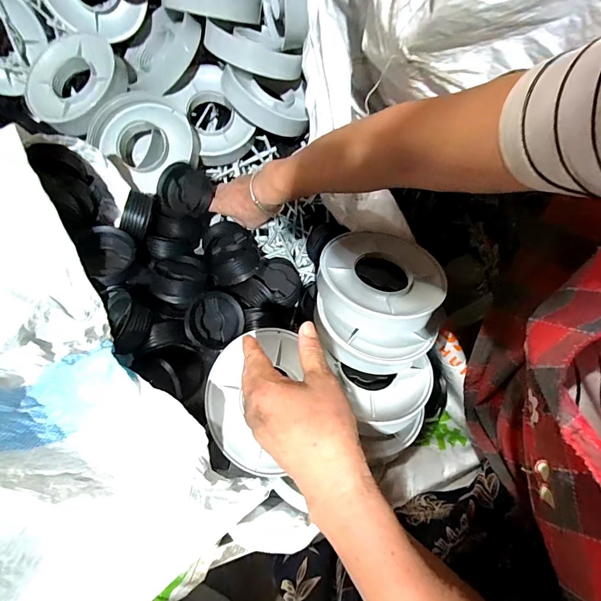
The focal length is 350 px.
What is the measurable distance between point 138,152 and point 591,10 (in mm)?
629

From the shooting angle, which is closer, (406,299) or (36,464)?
(36,464)

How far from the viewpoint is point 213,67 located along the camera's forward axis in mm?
581

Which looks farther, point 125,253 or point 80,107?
point 80,107

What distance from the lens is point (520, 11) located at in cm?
36.0

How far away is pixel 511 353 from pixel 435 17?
0.368 m

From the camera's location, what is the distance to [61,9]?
1.830 ft

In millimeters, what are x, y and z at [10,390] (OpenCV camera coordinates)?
(-292, 91, 355)

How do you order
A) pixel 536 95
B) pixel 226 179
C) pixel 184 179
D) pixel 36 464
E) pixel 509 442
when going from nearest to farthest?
pixel 536 95 → pixel 36 464 → pixel 509 442 → pixel 184 179 → pixel 226 179

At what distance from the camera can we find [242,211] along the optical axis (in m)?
0.498

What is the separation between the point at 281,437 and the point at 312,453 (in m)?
0.024

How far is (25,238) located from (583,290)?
20.81 inches

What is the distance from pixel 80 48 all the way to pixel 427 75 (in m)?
0.532

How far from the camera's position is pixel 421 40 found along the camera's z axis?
391 mm

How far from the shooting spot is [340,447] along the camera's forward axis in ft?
0.751

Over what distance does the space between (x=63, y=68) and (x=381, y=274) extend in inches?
23.77

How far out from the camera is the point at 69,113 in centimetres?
54.2

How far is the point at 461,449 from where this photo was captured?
467 millimetres

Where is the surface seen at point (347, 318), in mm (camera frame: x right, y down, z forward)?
(57, 22, 435)

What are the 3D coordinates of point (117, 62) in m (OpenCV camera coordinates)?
(-0.294, -0.381, 0.566)

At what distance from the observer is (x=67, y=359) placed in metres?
0.356

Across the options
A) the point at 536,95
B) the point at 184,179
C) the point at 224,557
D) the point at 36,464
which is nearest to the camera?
the point at 536,95

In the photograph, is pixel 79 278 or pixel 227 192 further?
pixel 227 192
